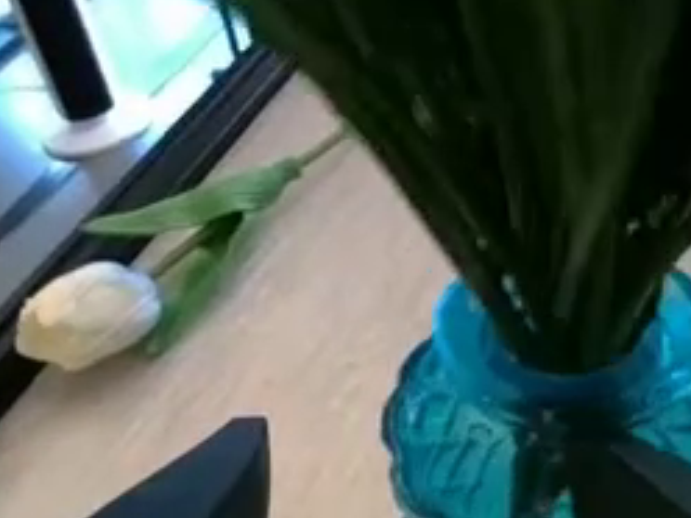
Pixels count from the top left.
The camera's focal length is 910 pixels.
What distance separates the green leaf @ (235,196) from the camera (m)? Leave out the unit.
0.364
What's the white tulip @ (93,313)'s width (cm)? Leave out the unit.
3.1
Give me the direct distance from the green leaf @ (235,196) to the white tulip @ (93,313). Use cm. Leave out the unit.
8.6
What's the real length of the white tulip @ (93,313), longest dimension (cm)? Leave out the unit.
5.0
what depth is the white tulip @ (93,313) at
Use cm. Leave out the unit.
30.4
